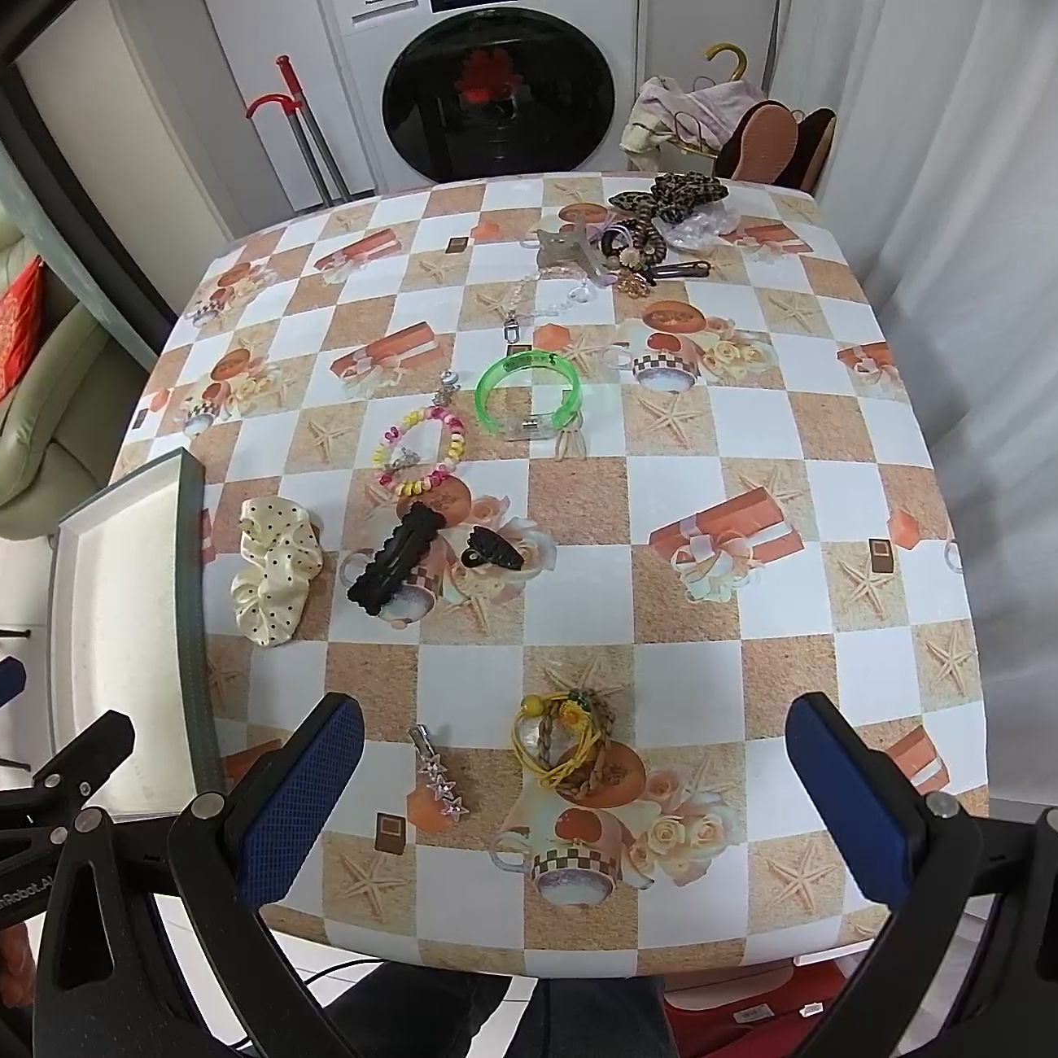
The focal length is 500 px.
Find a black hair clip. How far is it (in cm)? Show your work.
Pixel: (488, 545)
Endpoints: (468, 543), (522, 566)
Size in the image = sqrt((522 - 468)^2 + (566 - 543)^2) = 59 px
Real size: about 3.6 cm
Depth = focal length * real size / size in the image = 500 * 3.6 / 59 = 30.5 cm
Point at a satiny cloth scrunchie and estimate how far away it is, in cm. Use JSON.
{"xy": [281, 548], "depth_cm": 28.0}
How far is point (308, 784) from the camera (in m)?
0.08
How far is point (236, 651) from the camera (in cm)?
29.8
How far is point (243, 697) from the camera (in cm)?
28.8
